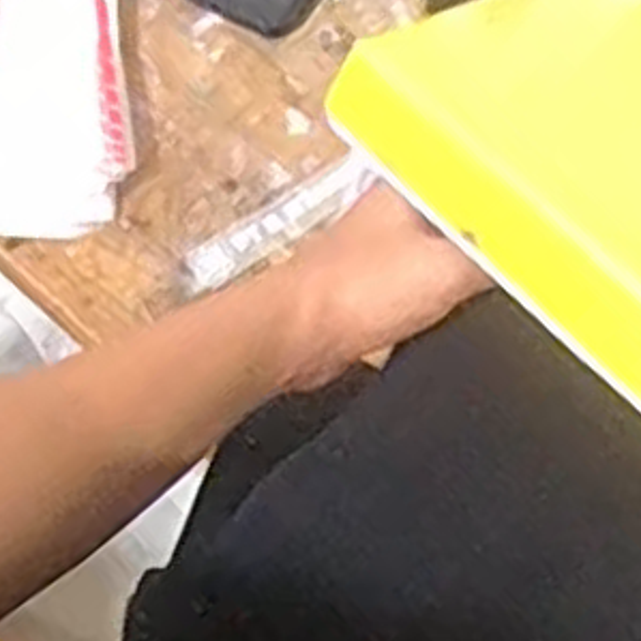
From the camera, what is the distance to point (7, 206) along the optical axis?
74.0cm

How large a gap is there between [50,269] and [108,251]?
3.3 centimetres

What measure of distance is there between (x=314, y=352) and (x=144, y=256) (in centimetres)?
23.6

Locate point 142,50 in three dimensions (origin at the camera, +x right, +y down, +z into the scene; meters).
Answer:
(-0.105, -0.159, 0.790)

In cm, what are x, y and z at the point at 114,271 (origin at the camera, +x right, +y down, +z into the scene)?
(-11.3, -2.7, 73.6)

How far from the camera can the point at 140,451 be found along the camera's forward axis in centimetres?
46.6

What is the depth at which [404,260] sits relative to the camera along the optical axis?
0.529 m

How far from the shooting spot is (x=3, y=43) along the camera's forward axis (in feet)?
2.576

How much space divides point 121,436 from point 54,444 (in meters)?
0.025

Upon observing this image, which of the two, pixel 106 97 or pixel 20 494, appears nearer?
pixel 20 494

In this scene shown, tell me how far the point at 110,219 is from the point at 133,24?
13.1 centimetres

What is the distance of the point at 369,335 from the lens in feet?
1.767

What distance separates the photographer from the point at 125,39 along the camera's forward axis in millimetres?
788

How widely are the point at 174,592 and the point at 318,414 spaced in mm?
93

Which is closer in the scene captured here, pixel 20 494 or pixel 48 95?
pixel 20 494

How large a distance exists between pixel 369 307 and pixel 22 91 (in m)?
0.328

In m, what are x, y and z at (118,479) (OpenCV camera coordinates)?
(-0.070, 0.055, 0.465)

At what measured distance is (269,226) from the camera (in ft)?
2.442

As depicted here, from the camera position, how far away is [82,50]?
30.50 inches

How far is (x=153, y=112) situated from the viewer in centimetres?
77.1
